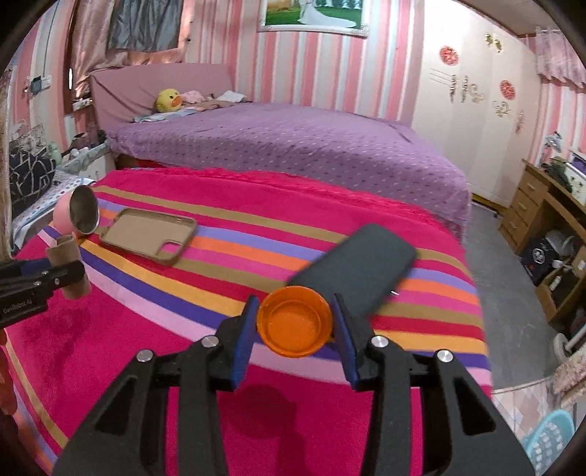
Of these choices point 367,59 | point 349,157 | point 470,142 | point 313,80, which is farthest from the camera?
point 313,80

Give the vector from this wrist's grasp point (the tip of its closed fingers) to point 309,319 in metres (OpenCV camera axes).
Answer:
(0.007, 0.006, -0.012)

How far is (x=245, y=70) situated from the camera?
2265 millimetres

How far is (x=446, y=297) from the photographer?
0.676 feet

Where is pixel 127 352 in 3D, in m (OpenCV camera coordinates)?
(-0.143, 0.096, 0.138)

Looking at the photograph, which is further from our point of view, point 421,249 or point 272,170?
point 272,170

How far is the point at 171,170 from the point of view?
38.4 centimetres

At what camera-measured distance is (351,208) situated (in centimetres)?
30.6

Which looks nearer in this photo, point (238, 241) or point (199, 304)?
point (199, 304)

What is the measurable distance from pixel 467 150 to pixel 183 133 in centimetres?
244.2

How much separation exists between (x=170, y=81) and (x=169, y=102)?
0.39m

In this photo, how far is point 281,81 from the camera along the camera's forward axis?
2294 millimetres

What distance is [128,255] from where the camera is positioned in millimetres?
225

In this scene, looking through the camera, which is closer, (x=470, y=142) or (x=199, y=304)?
(x=199, y=304)

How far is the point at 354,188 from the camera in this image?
0.86 meters

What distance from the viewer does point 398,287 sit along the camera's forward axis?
0.714ft

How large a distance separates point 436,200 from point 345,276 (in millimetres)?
801

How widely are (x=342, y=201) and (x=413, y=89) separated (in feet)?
7.64

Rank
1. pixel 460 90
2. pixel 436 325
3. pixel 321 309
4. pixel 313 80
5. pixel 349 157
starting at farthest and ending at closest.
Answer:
pixel 313 80 → pixel 460 90 → pixel 349 157 → pixel 436 325 → pixel 321 309

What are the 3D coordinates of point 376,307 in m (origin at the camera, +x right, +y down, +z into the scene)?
(0.074, 0.060, 0.187)

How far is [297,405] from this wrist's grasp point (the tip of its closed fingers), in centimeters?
8.1

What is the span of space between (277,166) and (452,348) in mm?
870

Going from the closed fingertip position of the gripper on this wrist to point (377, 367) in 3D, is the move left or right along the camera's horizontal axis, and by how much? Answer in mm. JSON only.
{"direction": "right", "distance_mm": 27}

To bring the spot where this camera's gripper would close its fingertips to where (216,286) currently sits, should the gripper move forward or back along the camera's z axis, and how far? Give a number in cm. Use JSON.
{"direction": "forward", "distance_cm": 8.0}

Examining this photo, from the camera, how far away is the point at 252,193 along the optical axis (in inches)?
12.57

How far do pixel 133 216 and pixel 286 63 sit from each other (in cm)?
282.4

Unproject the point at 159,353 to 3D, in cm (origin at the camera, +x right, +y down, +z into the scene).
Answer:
(-11.1, 9.3, 14.5)
